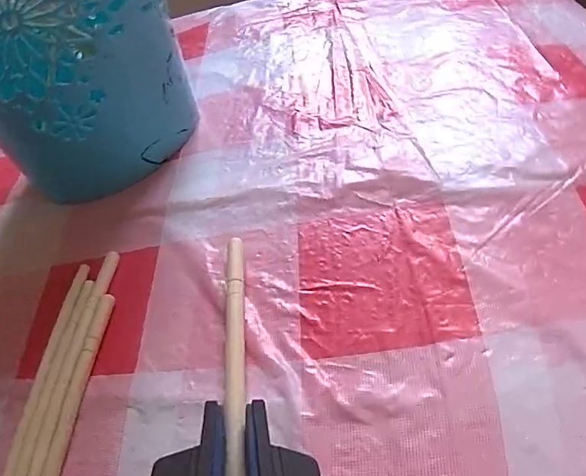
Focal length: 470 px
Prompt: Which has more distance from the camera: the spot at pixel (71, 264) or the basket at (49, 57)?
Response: The spot at pixel (71, 264)

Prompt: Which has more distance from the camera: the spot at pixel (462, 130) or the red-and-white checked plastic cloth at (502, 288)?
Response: The spot at pixel (462, 130)

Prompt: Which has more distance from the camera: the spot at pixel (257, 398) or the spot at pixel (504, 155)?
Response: The spot at pixel (504, 155)

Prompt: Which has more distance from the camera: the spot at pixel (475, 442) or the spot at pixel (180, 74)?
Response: The spot at pixel (180, 74)

